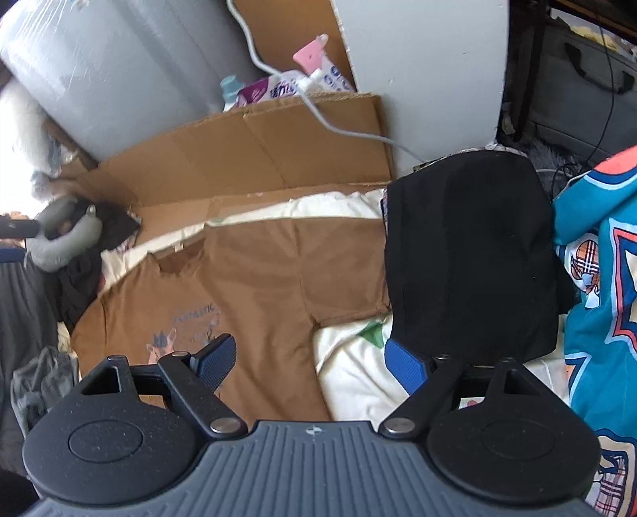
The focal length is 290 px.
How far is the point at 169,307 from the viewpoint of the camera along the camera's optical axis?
58.7 centimetres

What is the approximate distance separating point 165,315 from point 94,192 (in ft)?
1.77

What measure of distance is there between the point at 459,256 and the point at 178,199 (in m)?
0.73

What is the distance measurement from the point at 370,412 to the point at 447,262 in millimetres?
245

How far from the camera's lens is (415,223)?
1.304 feet

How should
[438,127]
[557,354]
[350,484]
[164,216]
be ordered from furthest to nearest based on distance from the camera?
[164,216] > [438,127] > [557,354] > [350,484]

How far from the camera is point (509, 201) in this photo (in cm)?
36.8

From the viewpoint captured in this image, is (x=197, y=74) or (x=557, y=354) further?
(x=197, y=74)

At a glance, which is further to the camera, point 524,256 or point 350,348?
point 350,348

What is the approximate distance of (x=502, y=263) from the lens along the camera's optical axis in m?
0.36

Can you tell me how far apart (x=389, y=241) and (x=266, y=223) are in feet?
0.92

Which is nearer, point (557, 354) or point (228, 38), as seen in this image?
point (557, 354)

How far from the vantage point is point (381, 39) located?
1.008 feet

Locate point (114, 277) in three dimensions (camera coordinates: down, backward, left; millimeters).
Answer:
(28, -667, 543)

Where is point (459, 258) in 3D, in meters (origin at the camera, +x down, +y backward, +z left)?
(-0.012, -0.371, -0.195)

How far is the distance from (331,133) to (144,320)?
563 mm

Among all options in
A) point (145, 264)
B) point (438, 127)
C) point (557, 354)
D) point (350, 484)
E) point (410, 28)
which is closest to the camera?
point (350, 484)

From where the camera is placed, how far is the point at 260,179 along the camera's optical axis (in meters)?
0.63

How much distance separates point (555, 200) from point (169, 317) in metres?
0.76

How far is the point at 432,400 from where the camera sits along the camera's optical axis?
0.211 feet

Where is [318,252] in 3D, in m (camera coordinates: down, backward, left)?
(-0.027, -0.532, -0.005)

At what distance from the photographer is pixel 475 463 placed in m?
0.04

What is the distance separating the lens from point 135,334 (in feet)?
1.92
